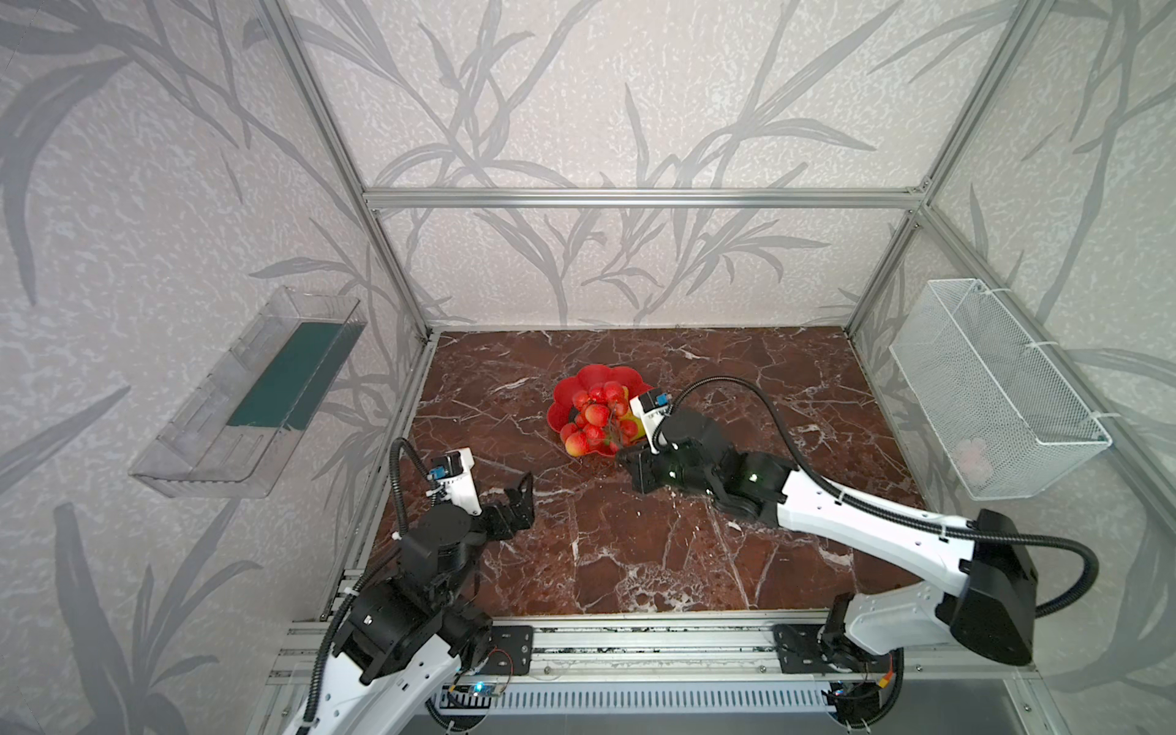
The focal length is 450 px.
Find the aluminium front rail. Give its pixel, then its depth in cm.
(592, 652), 76.8 cm
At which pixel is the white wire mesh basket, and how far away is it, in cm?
(985, 415), 81.3 cm
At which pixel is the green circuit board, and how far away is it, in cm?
(479, 688), 72.0 cm
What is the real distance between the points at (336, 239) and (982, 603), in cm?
113.1
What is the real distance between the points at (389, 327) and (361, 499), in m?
0.412
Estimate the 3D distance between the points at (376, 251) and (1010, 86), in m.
1.279
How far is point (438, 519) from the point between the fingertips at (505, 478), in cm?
20.5
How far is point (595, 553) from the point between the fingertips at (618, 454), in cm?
23.9
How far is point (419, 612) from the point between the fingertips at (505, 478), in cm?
24.5
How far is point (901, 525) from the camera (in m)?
0.458
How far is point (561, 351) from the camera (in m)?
1.189
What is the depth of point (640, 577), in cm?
83.5
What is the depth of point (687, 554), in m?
0.861
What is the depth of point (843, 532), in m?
0.495
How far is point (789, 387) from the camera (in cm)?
111.9
